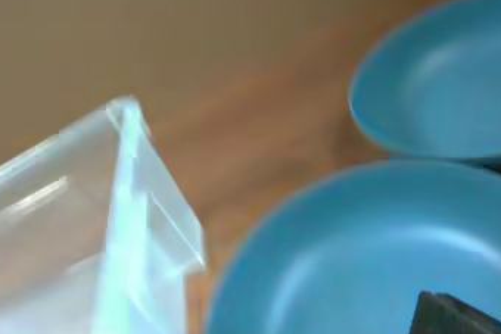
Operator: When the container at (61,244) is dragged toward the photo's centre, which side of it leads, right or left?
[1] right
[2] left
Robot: 1
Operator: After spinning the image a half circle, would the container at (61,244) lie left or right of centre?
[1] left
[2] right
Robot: 2
